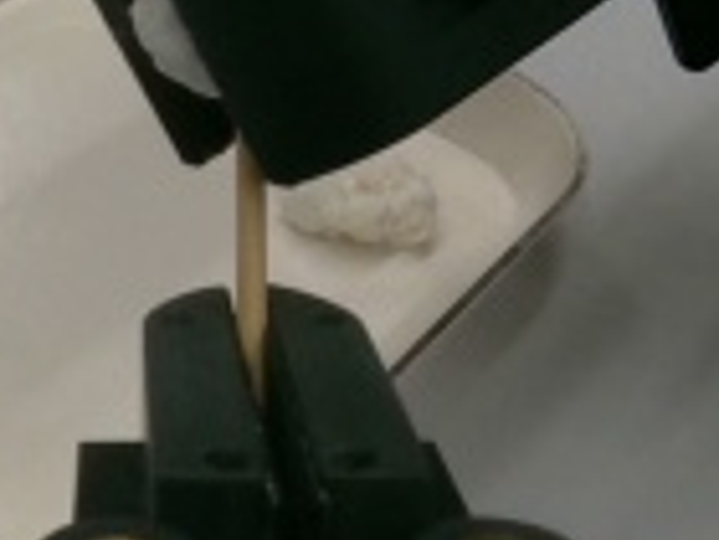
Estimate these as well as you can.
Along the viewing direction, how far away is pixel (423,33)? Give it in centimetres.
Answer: Around 9.3 cm.
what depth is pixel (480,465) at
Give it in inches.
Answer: About 7.4 in.
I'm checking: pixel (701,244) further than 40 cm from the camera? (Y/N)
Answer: N
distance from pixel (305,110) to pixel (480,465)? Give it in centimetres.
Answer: Straight line: 10.7 cm.
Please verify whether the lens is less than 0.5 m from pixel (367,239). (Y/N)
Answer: Y
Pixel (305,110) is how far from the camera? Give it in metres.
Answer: Pixel (305,110) sits about 0.093 m away.
